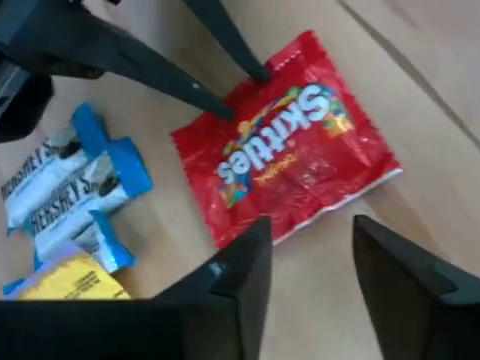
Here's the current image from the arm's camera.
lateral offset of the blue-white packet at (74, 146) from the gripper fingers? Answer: Left: 12.8 cm
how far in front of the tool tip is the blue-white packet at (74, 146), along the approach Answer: 7.6 cm
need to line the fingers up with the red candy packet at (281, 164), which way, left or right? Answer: Left
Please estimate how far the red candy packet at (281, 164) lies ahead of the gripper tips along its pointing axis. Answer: 3.2 cm
